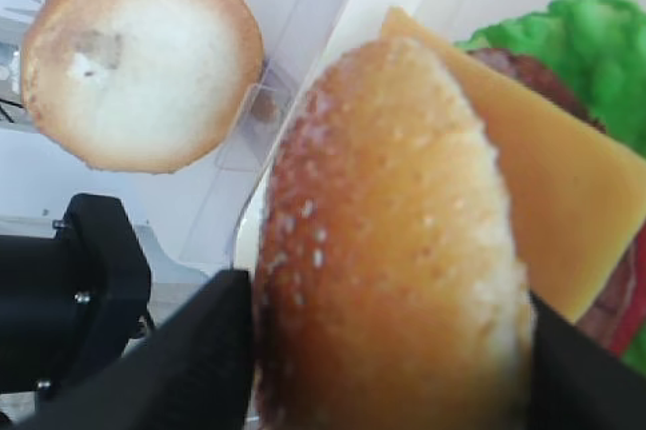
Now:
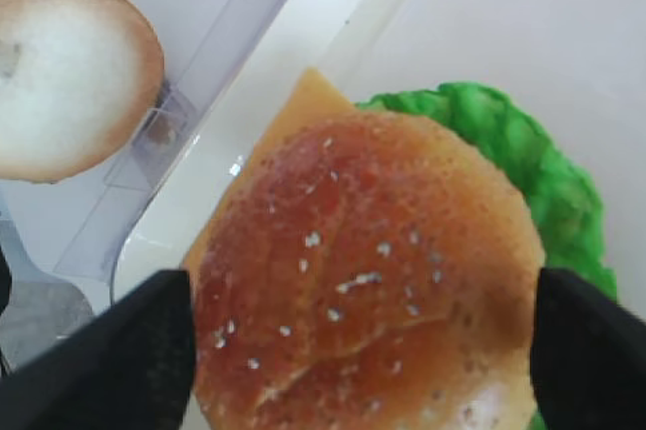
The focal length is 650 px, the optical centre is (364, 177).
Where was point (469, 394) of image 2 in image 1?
moved
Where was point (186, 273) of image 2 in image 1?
on the gripper
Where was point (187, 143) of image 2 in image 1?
[288, 115]
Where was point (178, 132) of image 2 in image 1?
[282, 109]
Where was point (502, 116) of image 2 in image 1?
[630, 27]
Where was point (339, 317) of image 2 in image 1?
moved
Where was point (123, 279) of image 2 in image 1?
[242, 260]
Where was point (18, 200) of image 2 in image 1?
[147, 195]
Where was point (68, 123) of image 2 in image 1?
[177, 110]
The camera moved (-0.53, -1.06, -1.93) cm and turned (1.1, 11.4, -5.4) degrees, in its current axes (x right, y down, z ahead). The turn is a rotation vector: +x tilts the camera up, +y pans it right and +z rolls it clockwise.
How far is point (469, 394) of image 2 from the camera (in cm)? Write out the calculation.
Match in image 1: it moved, so can't triangulate
Estimated depth ≈ 11.1 cm
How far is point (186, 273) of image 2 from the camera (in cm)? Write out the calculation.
Match in image 1: it moves with the camera, so can't triangulate
Estimated depth ≈ 11.7 cm
